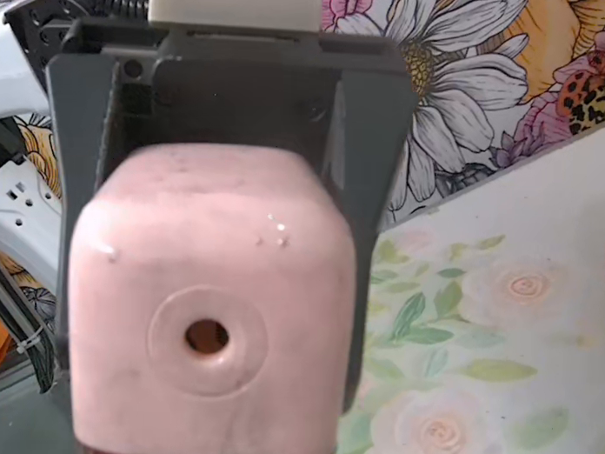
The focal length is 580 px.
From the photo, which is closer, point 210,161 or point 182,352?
point 182,352

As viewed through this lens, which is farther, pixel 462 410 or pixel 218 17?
pixel 462 410

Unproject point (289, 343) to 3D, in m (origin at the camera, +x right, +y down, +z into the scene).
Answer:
(-0.003, 0.020, 0.105)

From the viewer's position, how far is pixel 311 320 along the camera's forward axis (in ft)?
0.343

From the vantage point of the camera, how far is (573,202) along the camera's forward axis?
26.55 inches

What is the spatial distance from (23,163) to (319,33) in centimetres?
36.5

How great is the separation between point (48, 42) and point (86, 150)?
0.532ft

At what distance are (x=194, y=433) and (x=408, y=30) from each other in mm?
688

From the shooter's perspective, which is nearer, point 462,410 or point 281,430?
point 281,430

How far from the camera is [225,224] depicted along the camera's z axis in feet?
0.330

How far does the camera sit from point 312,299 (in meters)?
0.104

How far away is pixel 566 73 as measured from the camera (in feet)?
2.644

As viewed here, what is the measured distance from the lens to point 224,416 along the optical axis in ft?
0.349

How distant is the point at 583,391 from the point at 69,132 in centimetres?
46.7

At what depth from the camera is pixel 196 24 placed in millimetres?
169

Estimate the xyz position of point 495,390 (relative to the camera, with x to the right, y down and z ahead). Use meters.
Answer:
(0.152, 0.128, 0.519)

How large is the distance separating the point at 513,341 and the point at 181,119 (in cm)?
46.4

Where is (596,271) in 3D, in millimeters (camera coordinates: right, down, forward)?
(253, 40, 589)

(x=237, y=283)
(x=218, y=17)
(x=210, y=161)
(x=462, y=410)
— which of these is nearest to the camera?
(x=237, y=283)

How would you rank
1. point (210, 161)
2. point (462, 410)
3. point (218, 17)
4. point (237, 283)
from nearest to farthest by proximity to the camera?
point (237, 283) → point (210, 161) → point (218, 17) → point (462, 410)

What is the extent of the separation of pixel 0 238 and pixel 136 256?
38.0 cm

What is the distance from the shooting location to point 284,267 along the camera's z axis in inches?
3.99

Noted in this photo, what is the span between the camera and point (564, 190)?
2.269 feet
